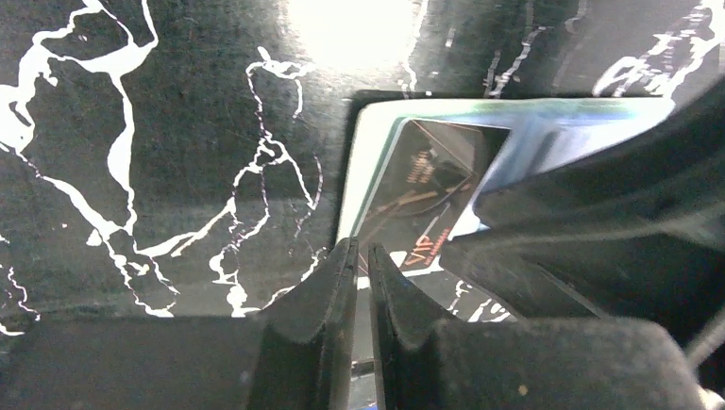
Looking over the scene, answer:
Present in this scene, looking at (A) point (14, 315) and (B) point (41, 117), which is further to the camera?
(A) point (14, 315)

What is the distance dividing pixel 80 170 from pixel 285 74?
0.230 feet

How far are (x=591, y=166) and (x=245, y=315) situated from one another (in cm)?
16.6

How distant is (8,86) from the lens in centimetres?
10.5

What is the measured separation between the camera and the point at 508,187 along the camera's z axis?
17.8 centimetres

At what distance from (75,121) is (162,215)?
43mm

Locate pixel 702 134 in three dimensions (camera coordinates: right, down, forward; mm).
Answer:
(99, -21, 116)

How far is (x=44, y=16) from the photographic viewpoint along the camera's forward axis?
3.85 inches

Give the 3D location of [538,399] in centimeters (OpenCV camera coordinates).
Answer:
(1.3, 1.4, 3.0)

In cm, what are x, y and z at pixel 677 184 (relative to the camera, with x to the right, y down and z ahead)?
(8.3, -0.5, 10.5)

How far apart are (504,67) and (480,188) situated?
0.056 m

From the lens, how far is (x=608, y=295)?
0.422 ft

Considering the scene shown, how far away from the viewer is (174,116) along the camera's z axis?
0.124 metres

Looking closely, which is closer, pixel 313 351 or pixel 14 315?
pixel 313 351

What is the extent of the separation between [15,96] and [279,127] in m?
0.071

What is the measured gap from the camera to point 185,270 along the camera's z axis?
0.169 metres

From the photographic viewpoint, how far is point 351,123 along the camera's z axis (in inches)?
5.75

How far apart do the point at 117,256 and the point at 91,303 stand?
29 millimetres

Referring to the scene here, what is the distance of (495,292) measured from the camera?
157mm

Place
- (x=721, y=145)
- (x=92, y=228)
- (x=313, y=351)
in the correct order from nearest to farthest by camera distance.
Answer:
(x=313, y=351), (x=721, y=145), (x=92, y=228)

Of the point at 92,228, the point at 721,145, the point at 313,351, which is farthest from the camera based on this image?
the point at 92,228

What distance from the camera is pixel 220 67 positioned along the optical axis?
0.119 metres

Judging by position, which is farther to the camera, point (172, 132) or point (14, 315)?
point (14, 315)
